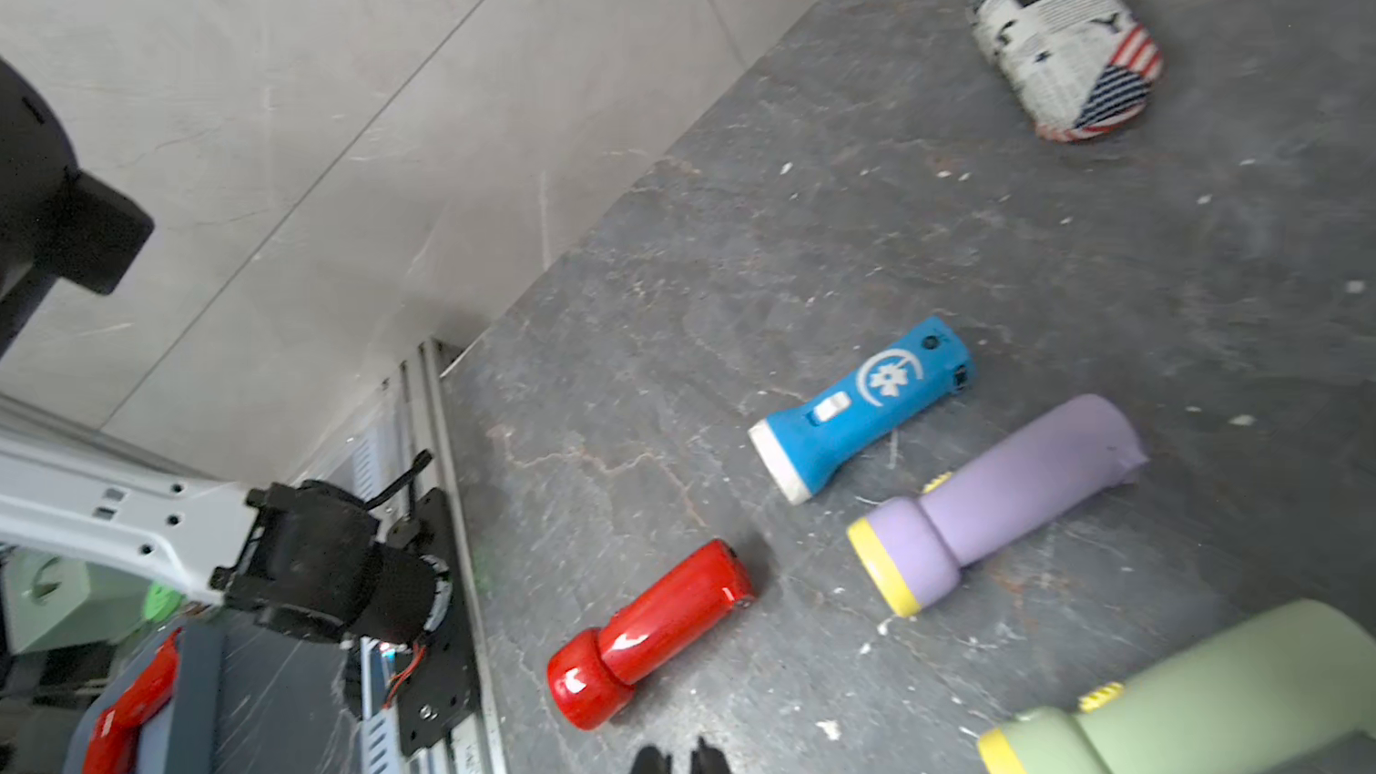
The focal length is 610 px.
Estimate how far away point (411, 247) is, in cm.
62.5
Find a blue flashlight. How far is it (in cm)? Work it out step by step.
Location: (805, 439)
Opposite edges: (768, 470), (961, 342)
Size in pixels = √((961 - 768)² + (470 - 342)²) = 232 px
Real size ≈ 11.5 cm
Distance = focal length · real size / size in pixels = 610 · 11.5 / 232 = 30.2 cm
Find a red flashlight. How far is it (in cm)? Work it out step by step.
Location: (605, 659)
Opposite edges: (558, 705), (736, 557)
Size in pixels = √((736 - 558)² + (705 - 557)²) = 231 px
Real size ≈ 12.5 cm
Distance = focal length · real size / size in pixels = 610 · 12.5 / 231 = 33.0 cm
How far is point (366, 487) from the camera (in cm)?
62.8
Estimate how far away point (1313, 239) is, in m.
0.27
